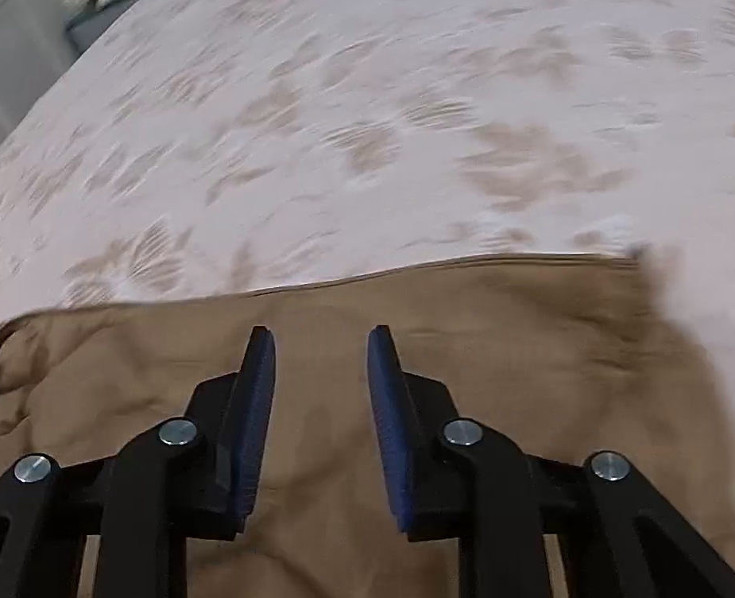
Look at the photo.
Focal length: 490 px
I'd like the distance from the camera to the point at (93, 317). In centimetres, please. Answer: Maybe 32.6 centimetres.
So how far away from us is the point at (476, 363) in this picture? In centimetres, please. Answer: Depth: 22.9 centimetres.
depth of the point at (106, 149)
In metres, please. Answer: 0.554 metres.
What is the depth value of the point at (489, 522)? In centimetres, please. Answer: 6.2 centimetres.
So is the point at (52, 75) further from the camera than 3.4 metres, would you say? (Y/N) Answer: N
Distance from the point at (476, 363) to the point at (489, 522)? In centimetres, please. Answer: roughly 17.1 centimetres
